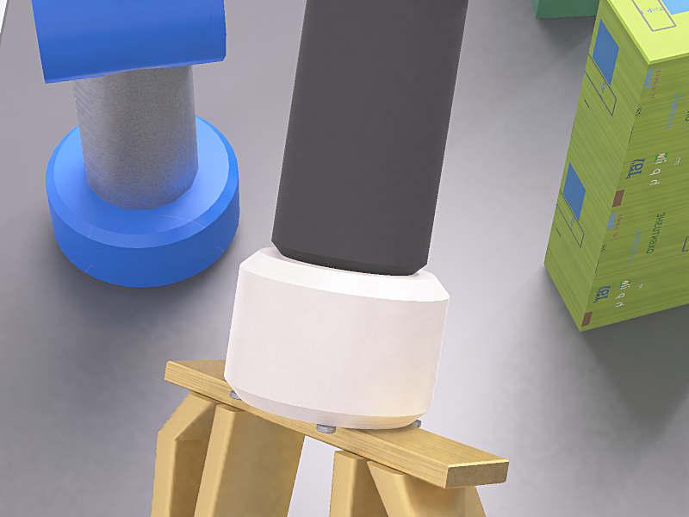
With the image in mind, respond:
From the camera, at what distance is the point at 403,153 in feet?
1.260

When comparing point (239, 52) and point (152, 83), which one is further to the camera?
point (239, 52)

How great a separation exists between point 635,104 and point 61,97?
30.5 cm

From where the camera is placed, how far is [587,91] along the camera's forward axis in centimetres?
59.9

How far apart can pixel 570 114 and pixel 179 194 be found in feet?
0.673

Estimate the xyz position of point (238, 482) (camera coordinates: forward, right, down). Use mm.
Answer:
(422, -29, 61)

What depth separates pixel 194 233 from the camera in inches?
25.76

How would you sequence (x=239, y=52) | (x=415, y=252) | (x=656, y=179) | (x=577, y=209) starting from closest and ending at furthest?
(x=415, y=252)
(x=656, y=179)
(x=577, y=209)
(x=239, y=52)

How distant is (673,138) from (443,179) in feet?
0.523

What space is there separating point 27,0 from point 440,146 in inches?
17.60

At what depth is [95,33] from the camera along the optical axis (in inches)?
22.29

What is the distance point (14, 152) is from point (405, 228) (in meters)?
0.376

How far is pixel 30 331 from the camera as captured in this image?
2.160 ft

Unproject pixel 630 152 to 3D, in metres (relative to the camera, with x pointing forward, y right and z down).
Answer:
(0.579, 0.107, -0.039)

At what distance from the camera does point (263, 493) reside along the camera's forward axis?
1.409ft

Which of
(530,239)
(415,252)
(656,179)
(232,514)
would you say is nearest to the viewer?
(415,252)

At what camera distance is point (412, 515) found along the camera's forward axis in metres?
0.369

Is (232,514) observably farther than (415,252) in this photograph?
Yes

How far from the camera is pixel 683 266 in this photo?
2.143 feet

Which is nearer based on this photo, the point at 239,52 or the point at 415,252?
the point at 415,252

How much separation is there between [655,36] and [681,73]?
0.016 m

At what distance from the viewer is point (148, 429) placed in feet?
2.065

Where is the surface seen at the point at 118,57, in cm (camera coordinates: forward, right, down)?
(57.7, -8.4, -7.5)
